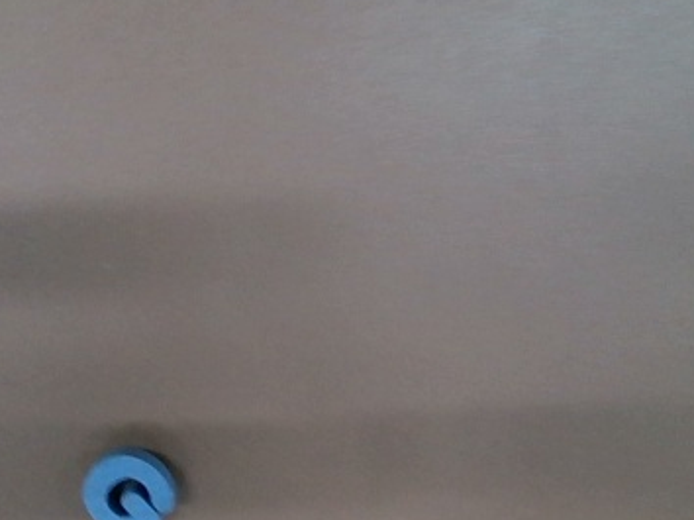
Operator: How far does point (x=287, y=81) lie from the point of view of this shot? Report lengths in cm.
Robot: 24.8 centimetres
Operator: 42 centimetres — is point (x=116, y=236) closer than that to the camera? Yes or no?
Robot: yes
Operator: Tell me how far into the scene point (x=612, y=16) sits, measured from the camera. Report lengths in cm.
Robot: 25.2 centimetres
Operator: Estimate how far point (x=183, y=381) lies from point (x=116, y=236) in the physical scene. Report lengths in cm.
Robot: 5.6 centimetres
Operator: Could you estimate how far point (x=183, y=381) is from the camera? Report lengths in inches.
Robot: 10.3 inches
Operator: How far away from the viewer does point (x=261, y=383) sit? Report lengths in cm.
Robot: 26.3 centimetres
